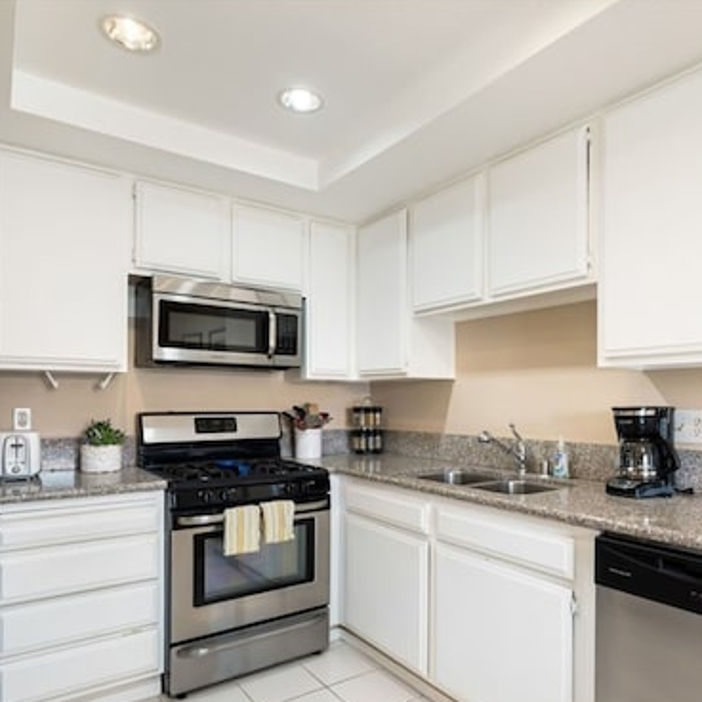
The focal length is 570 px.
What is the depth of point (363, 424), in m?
3.492
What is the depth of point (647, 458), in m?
1.981
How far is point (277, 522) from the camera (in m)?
2.508
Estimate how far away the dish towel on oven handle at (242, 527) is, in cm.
241.0
